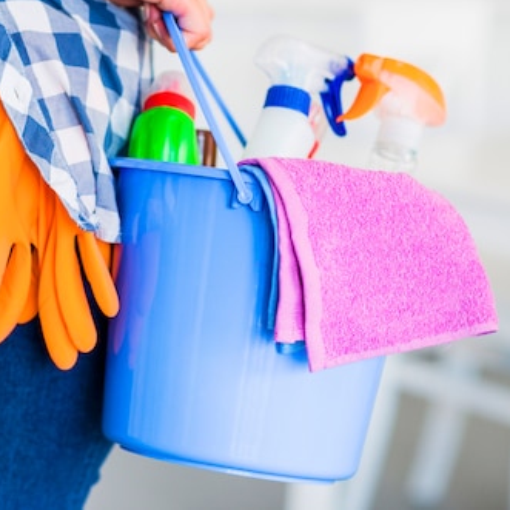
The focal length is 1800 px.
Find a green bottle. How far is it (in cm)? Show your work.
Pixel: (165, 127)
Endpoints: (162, 161), (174, 73)
Span in the image = sqrt((174 - 162)**2 + (161 - 73)**2) = 89 px
Actual span ~ 7.5 cm
Depth = focal length * actual span / span in the image = 1800 * 7.5 / 89 = 151.7 cm
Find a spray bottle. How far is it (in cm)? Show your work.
Pixel: (298, 97)
Endpoints: (279, 156), (313, 45)
Span in the image = sqrt((313 - 279)**2 + (156 - 45)**2) = 116 px
Actual span ~ 10.3 cm
Depth = focal length * actual span / span in the image = 1800 * 10.3 / 116 = 159.8 cm
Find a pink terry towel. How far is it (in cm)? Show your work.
Pixel: (372, 262)
Endpoints: (248, 161), (483, 333)
Span in the image = sqrt((483 - 248)**2 + (333 - 161)**2) = 291 px
Actual span ~ 23.5 cm
Depth = focal length * actual span / span in the image = 1800 * 23.5 / 291 = 145.4 cm
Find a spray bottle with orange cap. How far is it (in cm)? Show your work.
Pixel: (396, 108)
Endpoints: (387, 59), (407, 171)
Span in the image = sqrt((407 - 387)**2 + (171 - 59)**2) = 114 px
Actual span ~ 10.0 cm
Depth = focal length * actual span / span in the image = 1800 * 10.0 / 114 = 157.9 cm
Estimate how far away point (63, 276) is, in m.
1.481
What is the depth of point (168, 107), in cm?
152.1
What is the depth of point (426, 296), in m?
1.468
